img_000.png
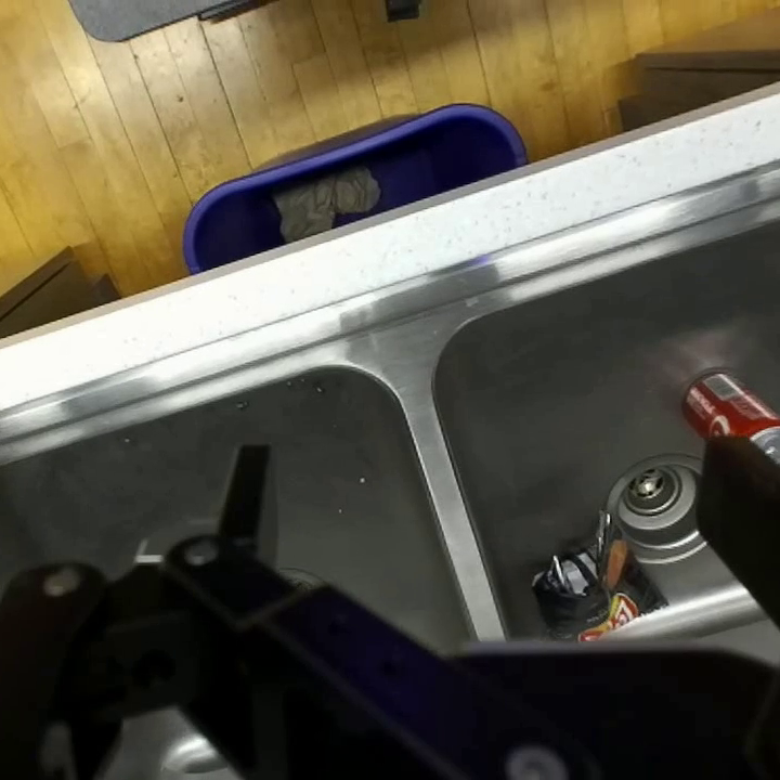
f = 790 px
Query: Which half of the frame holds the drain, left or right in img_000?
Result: right
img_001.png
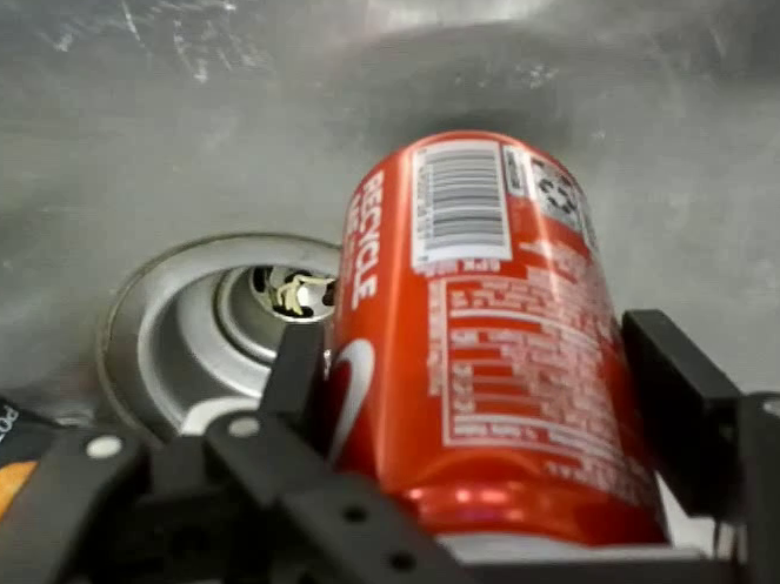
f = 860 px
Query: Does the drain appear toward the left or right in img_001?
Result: left
